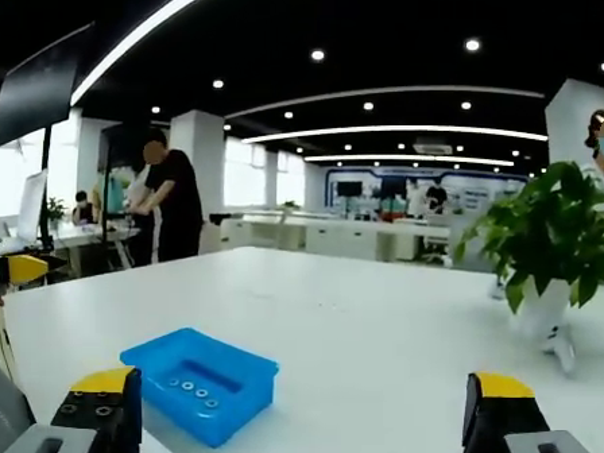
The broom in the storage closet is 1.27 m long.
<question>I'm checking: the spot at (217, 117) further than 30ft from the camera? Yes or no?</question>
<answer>No</answer>
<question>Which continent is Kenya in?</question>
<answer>Africa</answer>
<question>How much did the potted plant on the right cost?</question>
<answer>I can't tell the plant's price from the photo.</answer>
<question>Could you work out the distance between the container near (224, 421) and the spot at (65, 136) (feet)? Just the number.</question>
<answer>15.8</answer>
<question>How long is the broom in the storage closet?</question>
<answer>1.27 m</answer>
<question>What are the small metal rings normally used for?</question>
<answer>Rings like these are normally used as washers, to spread the load under a bolt or nut.</answer>
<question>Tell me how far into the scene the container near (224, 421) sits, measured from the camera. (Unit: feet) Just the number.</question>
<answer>0.7</answer>
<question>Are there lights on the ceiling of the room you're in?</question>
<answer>Yes, several lights are on across the dark ceiling.</answer>
